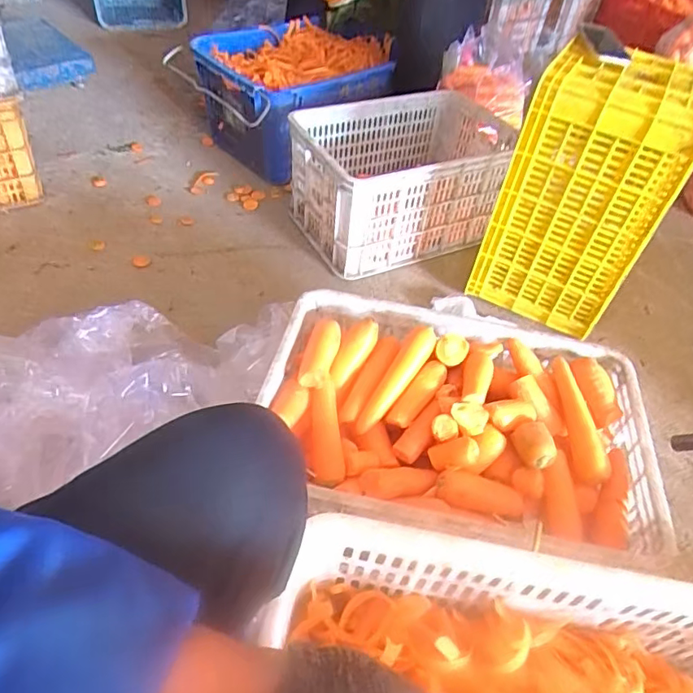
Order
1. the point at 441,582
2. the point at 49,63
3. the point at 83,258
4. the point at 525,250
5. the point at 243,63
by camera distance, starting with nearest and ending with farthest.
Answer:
the point at 441,582, the point at 525,250, the point at 83,258, the point at 243,63, the point at 49,63

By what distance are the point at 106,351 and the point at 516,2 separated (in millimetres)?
2250

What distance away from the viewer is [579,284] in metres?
1.15

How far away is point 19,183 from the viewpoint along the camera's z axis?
4.593ft

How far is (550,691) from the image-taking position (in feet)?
1.86

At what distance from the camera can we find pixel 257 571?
40.8 cm

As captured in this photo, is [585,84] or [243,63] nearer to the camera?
[585,84]

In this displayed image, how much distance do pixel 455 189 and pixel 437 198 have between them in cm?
5.3

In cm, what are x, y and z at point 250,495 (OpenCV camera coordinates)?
(-7.4, 11.6, 41.7)

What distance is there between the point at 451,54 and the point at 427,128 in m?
0.21

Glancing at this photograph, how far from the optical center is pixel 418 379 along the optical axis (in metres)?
0.79

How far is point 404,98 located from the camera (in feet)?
4.64

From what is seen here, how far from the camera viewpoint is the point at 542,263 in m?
1.16

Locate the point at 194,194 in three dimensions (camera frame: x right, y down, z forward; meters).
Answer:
(-0.428, -0.428, 1.513)

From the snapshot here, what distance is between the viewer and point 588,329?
1227 mm

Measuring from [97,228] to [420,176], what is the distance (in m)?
0.84

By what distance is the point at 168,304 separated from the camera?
122.6 centimetres

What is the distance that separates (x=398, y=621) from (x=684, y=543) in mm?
605

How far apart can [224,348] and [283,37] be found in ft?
3.56

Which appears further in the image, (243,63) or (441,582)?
(243,63)

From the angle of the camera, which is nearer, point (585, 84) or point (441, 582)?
point (441, 582)

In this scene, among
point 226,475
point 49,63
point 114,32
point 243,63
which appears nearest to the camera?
point 226,475

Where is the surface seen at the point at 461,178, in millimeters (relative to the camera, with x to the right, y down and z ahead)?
(273, -398, 1271)
